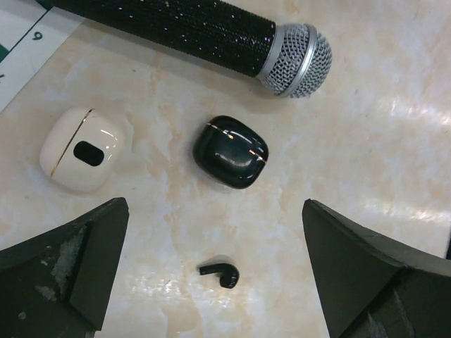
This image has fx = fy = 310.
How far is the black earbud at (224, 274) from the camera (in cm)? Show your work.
Physical size ≈ 2.5 cm
Edges: (208, 265), (237, 281)
Size in the image = √((237 − 208)² + (281 − 265)²) = 33 px
Distance from the camera = focal length × physical size ÷ size in the image = 310 × 2.5 ÷ 33 = 23.5 cm
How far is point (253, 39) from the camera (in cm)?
19.6
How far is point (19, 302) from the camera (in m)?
0.069
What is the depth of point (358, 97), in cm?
26.0
